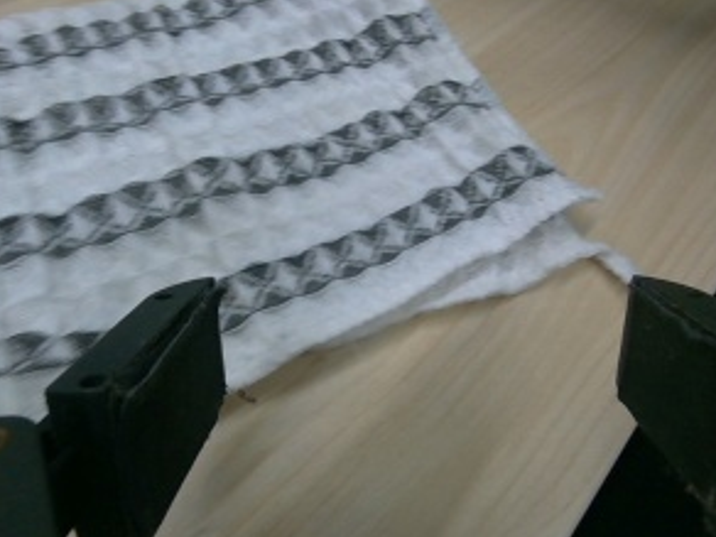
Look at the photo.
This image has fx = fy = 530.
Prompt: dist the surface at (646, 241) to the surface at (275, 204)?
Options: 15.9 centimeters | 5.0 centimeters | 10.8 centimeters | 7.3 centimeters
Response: 10.8 centimeters

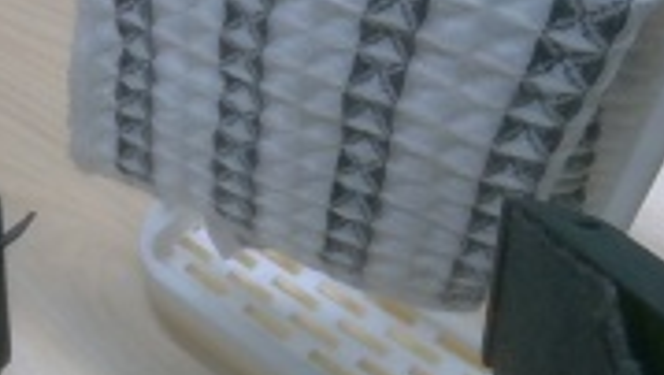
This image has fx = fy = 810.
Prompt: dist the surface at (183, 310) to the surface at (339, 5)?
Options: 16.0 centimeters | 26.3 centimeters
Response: 16.0 centimeters

